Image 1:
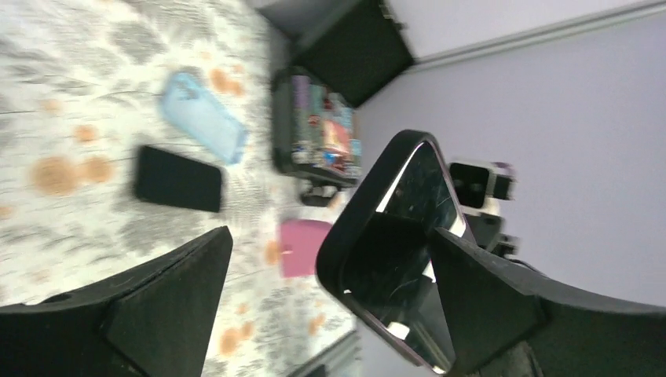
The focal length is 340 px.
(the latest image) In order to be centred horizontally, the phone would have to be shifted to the right.
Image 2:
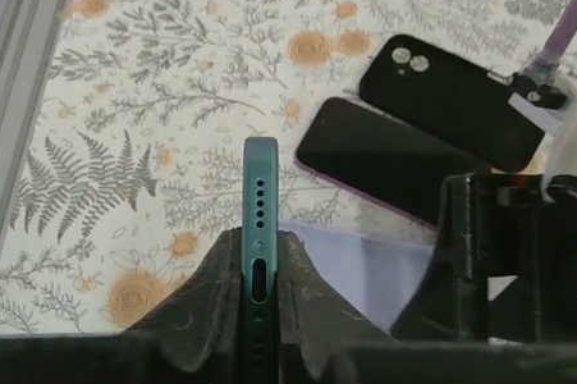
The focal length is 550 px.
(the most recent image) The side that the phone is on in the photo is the right.
